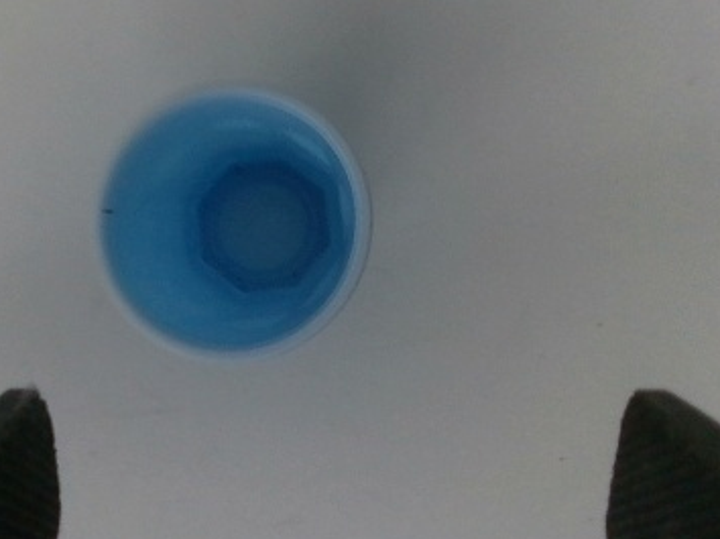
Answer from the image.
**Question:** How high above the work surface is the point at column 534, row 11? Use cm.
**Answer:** Its height is 0.0 cm.

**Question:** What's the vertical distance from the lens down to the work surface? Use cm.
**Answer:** The camera is at 30.3 cm.

